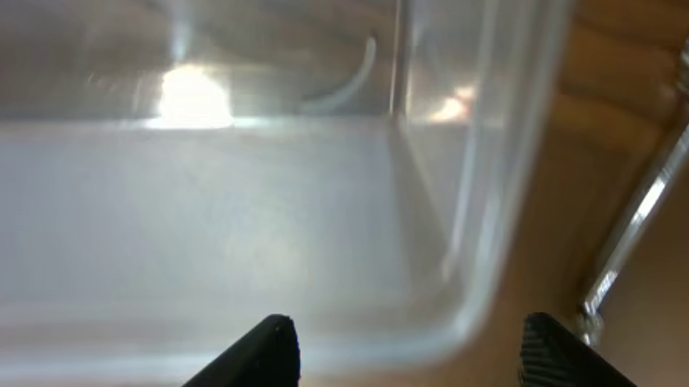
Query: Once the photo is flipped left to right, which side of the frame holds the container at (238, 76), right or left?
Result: Right
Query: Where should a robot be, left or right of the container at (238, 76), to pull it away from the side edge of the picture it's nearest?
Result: Right
